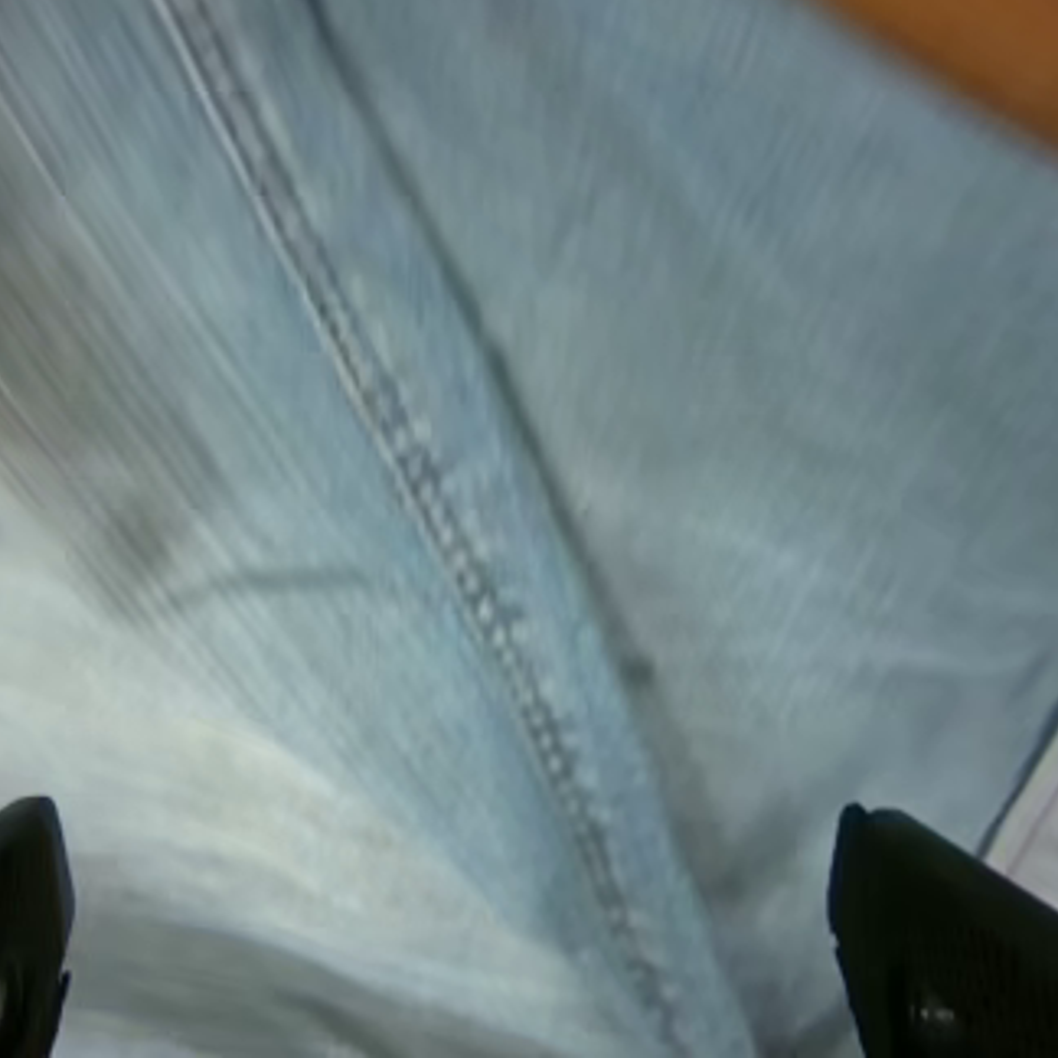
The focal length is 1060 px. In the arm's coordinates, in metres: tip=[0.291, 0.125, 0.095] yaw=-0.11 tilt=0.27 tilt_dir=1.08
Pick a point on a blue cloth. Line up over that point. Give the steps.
Blue cloth: at (595, 432)
Spot straight below the gripper: (419, 551)
Offset right in the picture ≈ 0.034 m
Offset up in the picture ≈ 0.022 m
Picture right, in the arm's axes = (cos(yaw), sin(yaw)) = (cos(-0.11), sin(-0.11)) = (0.994, -0.110)
Picture up, in the arm's axes = (-sin(yaw), cos(yaw)) = (0.110, 0.994)
Move = offset right · picture right + offset up · picture up = 0.034 · (0.994, -0.110) + 0.022 · (0.110, 0.994) = (0.036, 0.018) m
Goal = tip + move = (0.291, 0.125) + (0.036, 0.018) = (0.327, 0.143) m
Distance to move = √(0.036² + 0.018²) = 0.040 m
Lined up already (within 0.02 m)? 0.040 ≥ 0.02, so no
